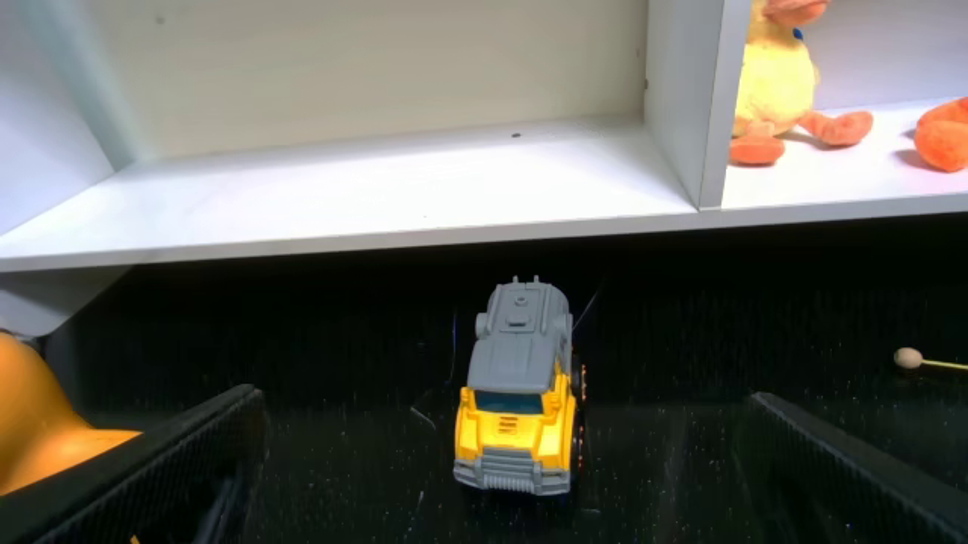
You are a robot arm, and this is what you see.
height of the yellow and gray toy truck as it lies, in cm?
8 cm
